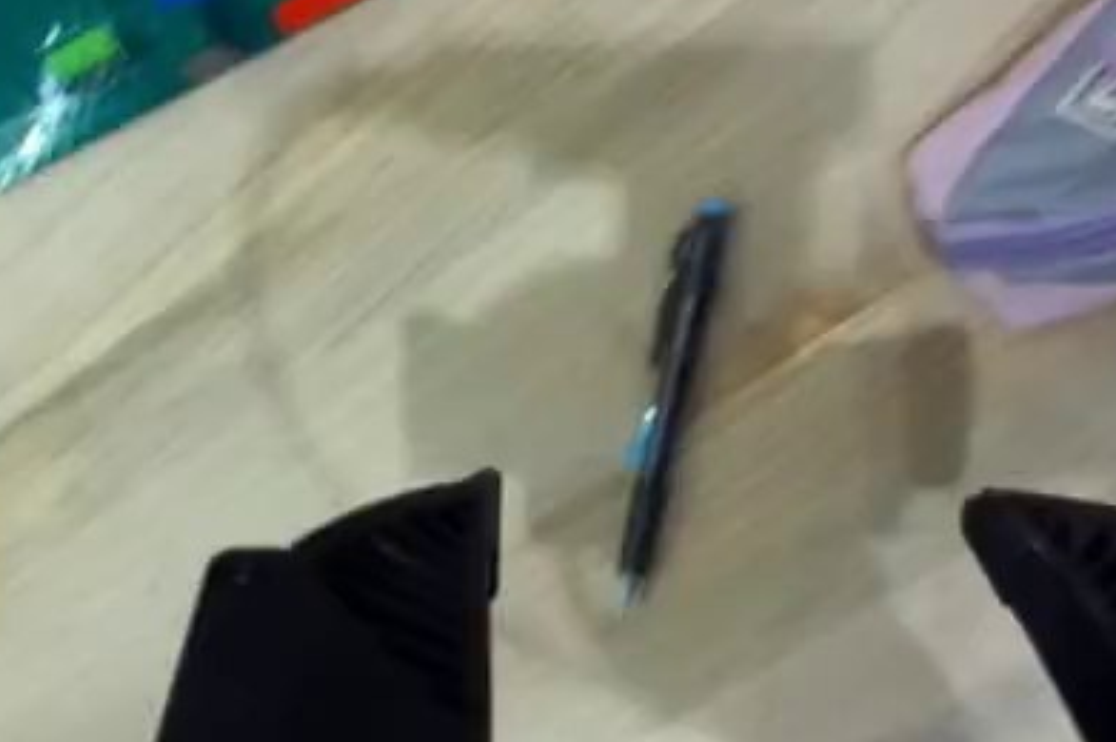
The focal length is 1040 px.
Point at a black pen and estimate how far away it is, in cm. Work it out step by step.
Position in the image: (700, 249)
Opposite edges: (622, 587), (712, 201)
Span in pixels = √((712 − 622)² + (587 − 201)²) = 396 px
Real span ≈ 13.5 cm
Depth = focal length × real span ÷ span in pixels = 1040 × 13.5 ÷ 396 = 35.5 cm
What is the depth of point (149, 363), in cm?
37.3
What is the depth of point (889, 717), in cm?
37.5
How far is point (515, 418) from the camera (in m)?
0.364
